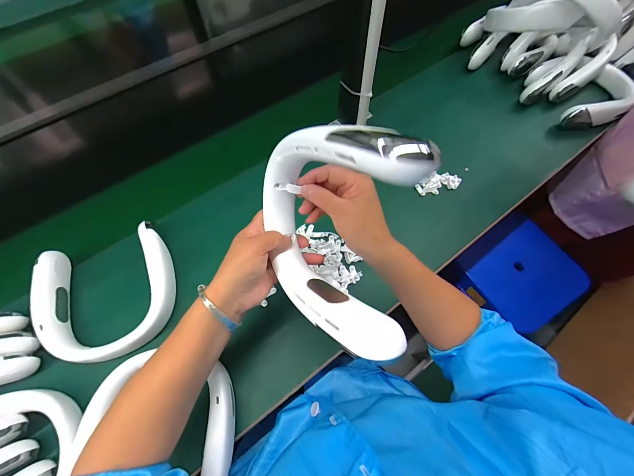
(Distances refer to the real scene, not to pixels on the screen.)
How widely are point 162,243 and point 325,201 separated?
0.314 meters

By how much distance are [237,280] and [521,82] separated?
80.0 centimetres

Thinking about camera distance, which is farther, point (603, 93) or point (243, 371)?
point (603, 93)

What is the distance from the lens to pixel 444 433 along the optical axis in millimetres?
269

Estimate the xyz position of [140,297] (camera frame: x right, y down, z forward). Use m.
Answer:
(-0.317, 0.107, 0.519)

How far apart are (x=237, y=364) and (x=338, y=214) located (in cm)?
29.0

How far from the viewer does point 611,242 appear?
2.973ft

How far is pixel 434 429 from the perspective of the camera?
0.277 metres

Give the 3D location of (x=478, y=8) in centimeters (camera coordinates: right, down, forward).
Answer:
(40.7, -57.7, 73.1)

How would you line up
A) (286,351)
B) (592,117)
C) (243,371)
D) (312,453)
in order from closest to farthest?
(312,453) < (243,371) < (286,351) < (592,117)

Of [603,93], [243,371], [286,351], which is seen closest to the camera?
[243,371]

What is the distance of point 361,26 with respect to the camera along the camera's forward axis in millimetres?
466

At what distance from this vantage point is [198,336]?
1.002 feet

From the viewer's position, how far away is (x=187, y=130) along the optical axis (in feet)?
3.218

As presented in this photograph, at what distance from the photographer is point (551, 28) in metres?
0.653

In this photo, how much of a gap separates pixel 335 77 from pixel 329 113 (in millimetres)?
73

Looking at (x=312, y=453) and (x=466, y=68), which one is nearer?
(x=312, y=453)

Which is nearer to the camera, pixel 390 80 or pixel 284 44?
pixel 390 80

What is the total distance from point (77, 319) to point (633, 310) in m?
1.555

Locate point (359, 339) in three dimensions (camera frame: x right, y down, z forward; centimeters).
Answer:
(3.7, 8.7, 24.9)

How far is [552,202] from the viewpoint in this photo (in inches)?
31.77

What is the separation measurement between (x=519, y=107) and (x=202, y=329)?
0.817 metres

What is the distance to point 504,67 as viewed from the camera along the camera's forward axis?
70.2 centimetres
